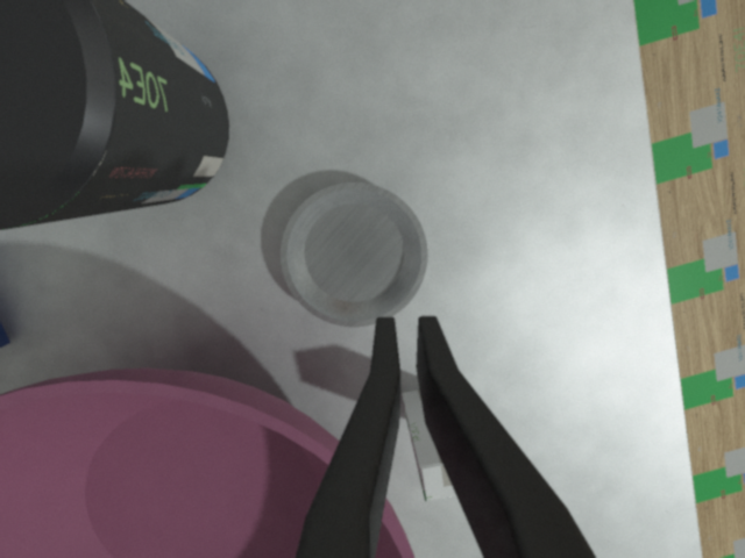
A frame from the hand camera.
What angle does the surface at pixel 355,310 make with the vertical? 40 deg
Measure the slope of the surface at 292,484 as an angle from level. 0 deg
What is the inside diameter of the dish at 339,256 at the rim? 6.4 cm
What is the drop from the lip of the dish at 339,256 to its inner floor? 0.9 cm
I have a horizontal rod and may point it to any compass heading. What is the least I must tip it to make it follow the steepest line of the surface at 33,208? 45 deg
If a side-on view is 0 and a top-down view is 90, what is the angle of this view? 76 deg
